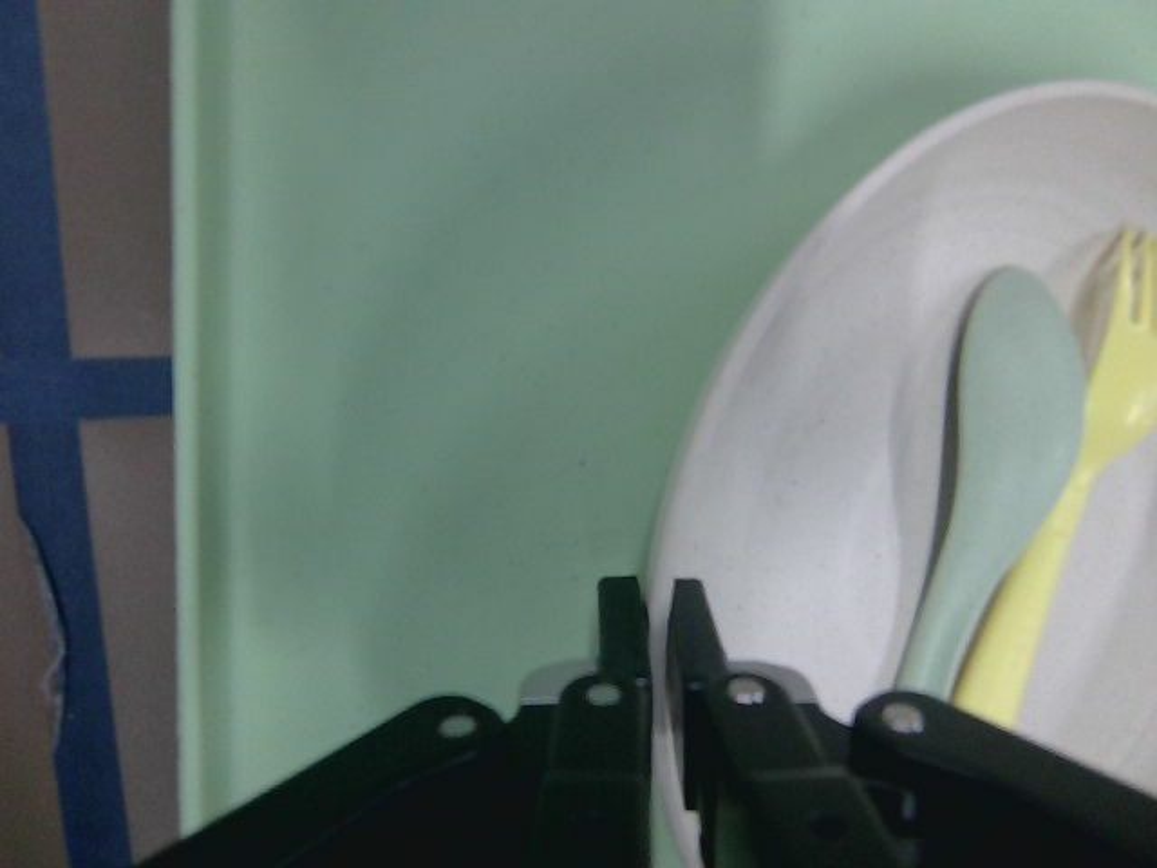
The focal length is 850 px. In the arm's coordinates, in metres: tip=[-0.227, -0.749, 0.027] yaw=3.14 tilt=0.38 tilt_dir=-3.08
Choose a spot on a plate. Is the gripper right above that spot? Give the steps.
Plate: at (805, 483)
Spot straight below the gripper: (653, 636)
Error right in the picture ≈ 0.045 m
Error up in the picture ≈ 0.021 m
Picture right, in the arm's axes = (cos(yaw), sin(yaw)) = (cos(3.14), sin(3.14)) = (-1.000, 0.002)
Picture up, in the arm's axes = (-sin(yaw), cos(yaw)) = (-0.002, -1.000)
Move = error right * picture right + error up * picture up = 0.045 * (-1.000, 0.002) + 0.021 * (-0.002, -1.000) = (-0.045, -0.021) m
Goal = tip + move = (-0.227, -0.749) + (-0.045, -0.021) = (-0.272, -0.770) m
Length of the move = sqrt((-0.045)^2 + (-0.021)^2) = 0.050 m
Lined up (within 0.02 m)? 0.050 >= 0.02, so no
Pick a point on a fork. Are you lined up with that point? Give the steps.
Fork: at (1123, 384)
Spot straight below the gripper: (653, 636)
Error right in the picture ≈ 0.126 m
Error up in the picture ≈ 0.039 m
Picture right, in the arm's axes = (cos(yaw), sin(yaw)) = (cos(3.14), sin(3.14)) = (-1.000, 0.002)
Picture up, in the arm's axes = (-sin(yaw), cos(yaw)) = (-0.002, -1.000)
Move = error right * picture right + error up * picture up = 0.126 * (-1.000, 0.002) + 0.039 * (-0.002, -1.000) = (-0.126, -0.039) m
Goal = tip + move = (-0.227, -0.749) + (-0.126, -0.039) = (-0.353, -0.788) m
Length of the move = sqrt((-0.126)^2 + (-0.039)^2) = 0.132 m
Lined up (within 0.02 m)? 0.132 >= 0.02, so no
